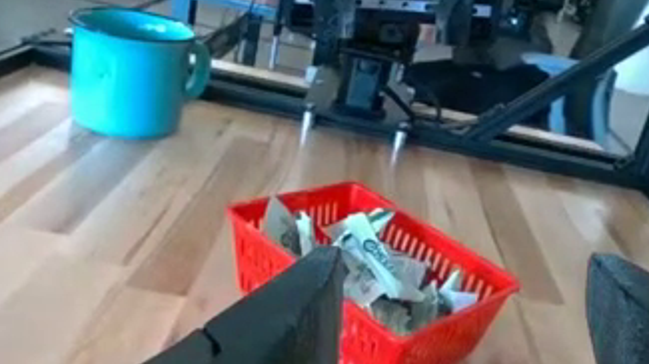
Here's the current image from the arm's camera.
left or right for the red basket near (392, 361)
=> left
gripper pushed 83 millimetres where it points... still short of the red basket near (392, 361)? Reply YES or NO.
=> YES
